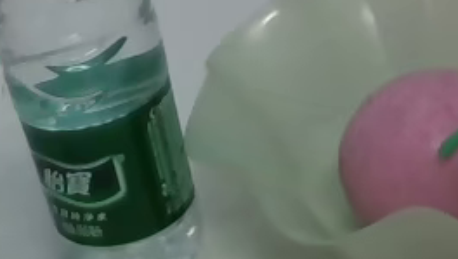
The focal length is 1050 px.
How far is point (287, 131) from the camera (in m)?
0.46
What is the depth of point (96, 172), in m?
0.39
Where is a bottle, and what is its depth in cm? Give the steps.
Position in the image: (75, 26)
Endpoints: (8, 90), (163, 51)
Size in pixels = sqrt((163 - 8)^2 + (90 - 51)^2) = 160 px
Actual size: about 5.8 cm
Distance from the camera = focal length * actual size / size in pixels = 1050 * 5.8 / 160 = 38.1 cm
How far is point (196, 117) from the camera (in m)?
0.41
